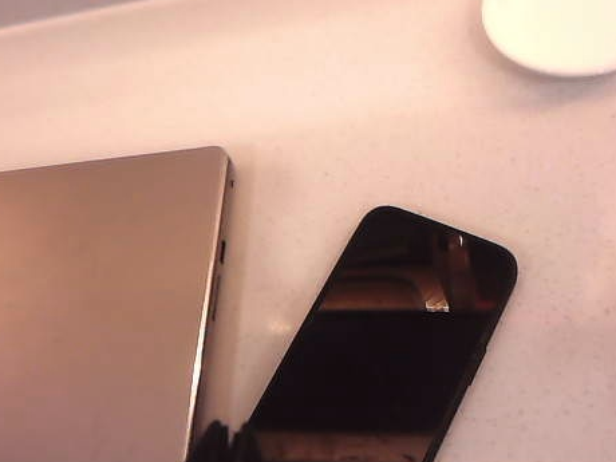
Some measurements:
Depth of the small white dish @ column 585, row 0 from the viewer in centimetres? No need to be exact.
about 35 centimeters

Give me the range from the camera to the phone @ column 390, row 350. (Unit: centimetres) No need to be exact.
about 29 centimeters

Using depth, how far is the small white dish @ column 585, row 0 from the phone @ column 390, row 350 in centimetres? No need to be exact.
about 23 centimeters

